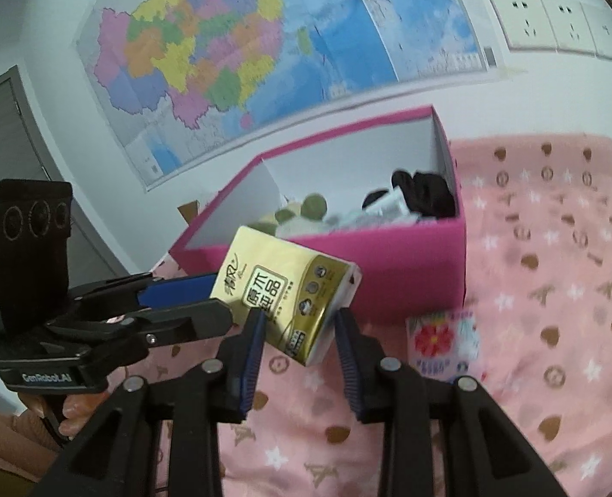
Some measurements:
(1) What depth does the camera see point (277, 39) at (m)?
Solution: The depth is 0.31 meters.
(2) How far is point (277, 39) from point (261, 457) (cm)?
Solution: approx 51 centimeters
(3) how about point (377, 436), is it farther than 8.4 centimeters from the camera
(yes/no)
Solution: Yes.
